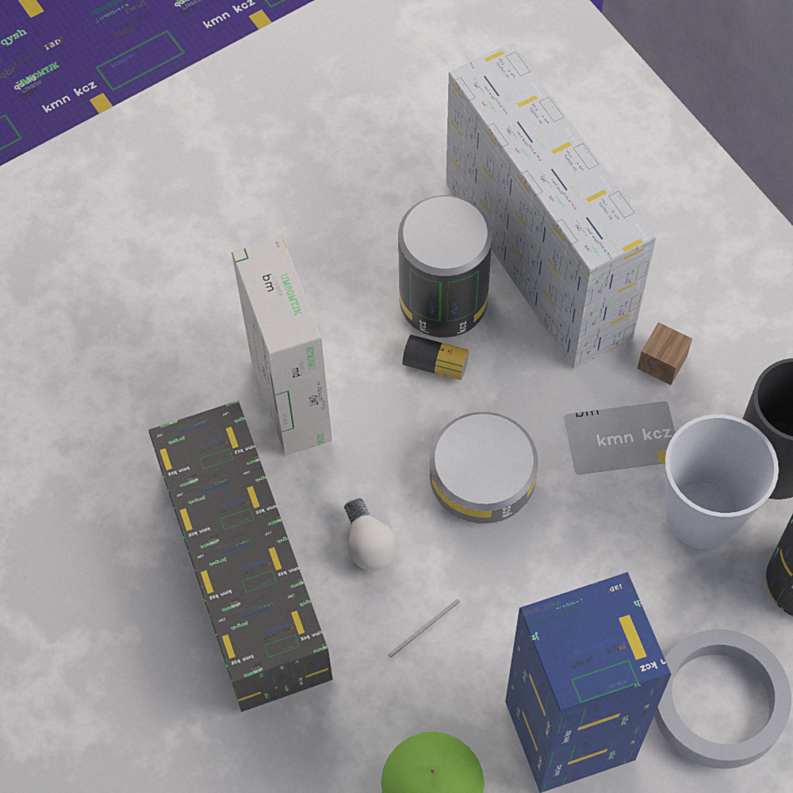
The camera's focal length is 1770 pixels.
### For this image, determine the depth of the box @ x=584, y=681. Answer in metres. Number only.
1.12

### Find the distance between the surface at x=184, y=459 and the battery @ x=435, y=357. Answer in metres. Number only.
0.23

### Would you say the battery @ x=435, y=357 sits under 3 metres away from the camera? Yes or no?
yes

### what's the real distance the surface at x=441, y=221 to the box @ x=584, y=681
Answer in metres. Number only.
0.43

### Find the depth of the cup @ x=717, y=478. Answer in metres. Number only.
1.40

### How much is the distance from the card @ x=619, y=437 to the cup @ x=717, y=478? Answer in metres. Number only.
0.09

